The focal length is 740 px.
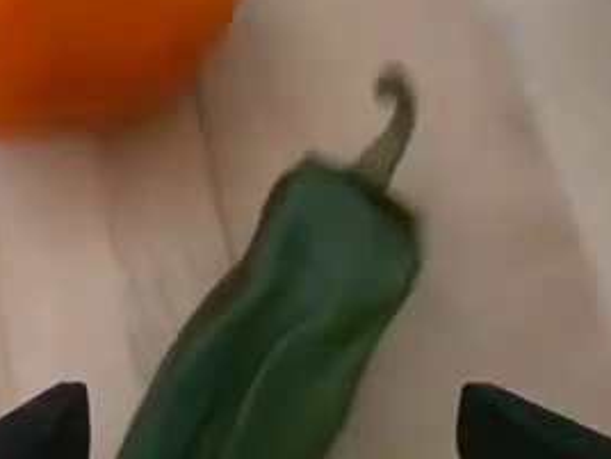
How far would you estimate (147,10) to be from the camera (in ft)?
0.397

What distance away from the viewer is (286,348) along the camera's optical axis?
12.3cm

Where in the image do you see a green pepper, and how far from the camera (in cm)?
[242, 425], 12.1 cm

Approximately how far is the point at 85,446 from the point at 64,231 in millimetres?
72

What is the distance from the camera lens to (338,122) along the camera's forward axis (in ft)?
0.549

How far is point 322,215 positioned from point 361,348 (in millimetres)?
24

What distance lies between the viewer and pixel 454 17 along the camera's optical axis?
17.5 centimetres

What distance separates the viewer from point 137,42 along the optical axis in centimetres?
12.4

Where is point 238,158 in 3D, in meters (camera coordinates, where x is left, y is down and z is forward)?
(0.015, -0.015, 0.165)

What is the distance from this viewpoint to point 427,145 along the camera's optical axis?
165 millimetres

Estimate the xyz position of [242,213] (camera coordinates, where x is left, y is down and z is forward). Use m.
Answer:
(0.014, -0.003, 0.161)

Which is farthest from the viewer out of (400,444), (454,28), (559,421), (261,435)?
(454,28)

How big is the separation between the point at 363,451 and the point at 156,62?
83 mm

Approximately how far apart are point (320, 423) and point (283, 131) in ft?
0.224

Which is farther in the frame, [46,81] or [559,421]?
[46,81]

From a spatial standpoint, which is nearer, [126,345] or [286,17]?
[126,345]

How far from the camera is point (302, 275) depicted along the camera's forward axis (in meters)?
0.126

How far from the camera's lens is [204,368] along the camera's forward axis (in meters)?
0.124
